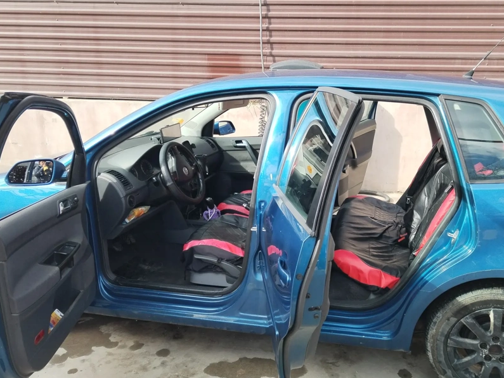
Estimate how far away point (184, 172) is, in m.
2.670
